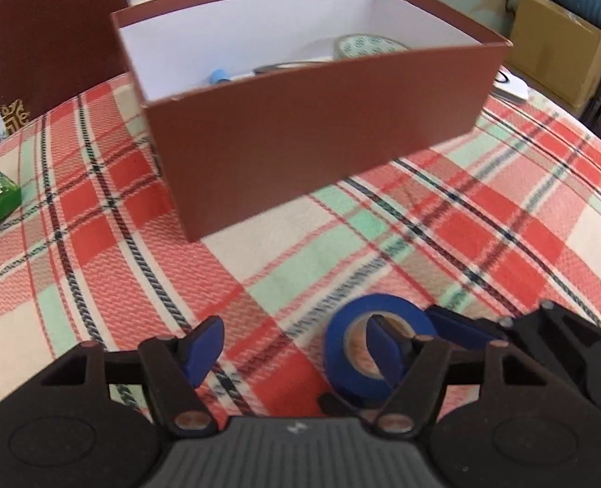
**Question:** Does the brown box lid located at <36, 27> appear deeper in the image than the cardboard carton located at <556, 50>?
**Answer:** Nope.

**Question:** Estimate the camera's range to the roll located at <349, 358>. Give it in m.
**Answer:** Roughly 0.154 metres.

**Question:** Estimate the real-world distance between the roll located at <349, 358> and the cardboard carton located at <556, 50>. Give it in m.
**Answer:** Roughly 1.195 metres.

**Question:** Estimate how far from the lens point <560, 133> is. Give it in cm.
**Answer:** Roughly 30.2 centimetres.

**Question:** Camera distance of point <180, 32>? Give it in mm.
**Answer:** Roughly 252 millimetres.

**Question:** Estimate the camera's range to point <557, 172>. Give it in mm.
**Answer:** Roughly 262 millimetres.

